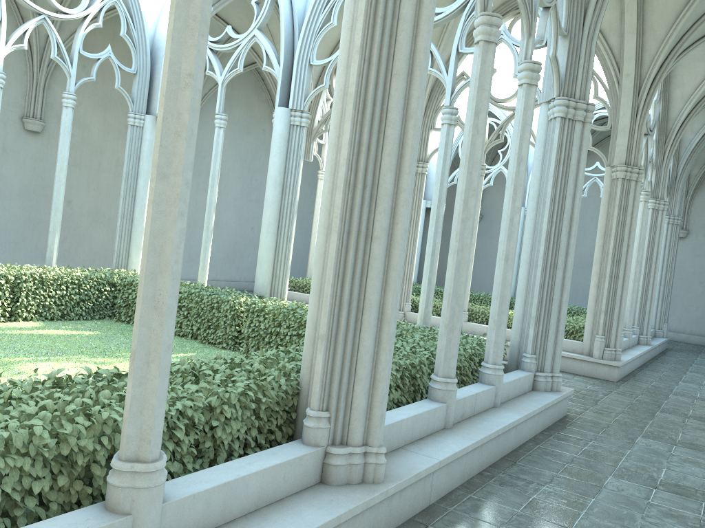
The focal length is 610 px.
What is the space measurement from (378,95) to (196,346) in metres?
6.55

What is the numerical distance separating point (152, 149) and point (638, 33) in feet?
31.3

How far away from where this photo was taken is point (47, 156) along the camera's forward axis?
49.7 feet

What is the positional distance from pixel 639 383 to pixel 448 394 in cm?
774

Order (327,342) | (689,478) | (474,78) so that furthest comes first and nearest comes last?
(689,478) > (474,78) > (327,342)

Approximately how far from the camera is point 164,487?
2.74 m

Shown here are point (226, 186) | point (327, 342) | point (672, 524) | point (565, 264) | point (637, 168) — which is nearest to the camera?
point (327, 342)

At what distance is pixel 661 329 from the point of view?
60.7 feet

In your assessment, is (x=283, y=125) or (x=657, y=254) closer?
(x=283, y=125)

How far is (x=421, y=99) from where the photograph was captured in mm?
3925

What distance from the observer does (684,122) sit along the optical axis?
15.4m

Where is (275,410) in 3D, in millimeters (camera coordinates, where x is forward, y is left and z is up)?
(4089, 519, -984)

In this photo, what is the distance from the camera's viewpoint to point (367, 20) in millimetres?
3802

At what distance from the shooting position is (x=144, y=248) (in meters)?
2.64

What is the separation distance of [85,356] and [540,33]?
22.4 ft

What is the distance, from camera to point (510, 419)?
6053 millimetres

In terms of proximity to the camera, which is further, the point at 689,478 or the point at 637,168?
the point at 637,168

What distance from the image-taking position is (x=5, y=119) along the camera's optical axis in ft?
46.7

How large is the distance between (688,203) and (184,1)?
23.5m

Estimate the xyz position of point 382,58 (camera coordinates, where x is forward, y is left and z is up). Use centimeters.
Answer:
(384, -19, 129)

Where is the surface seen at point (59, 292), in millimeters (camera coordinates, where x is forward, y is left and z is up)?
(10176, 4883, -476)

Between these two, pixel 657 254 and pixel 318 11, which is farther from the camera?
pixel 657 254

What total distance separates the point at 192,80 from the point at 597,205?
2384 centimetres
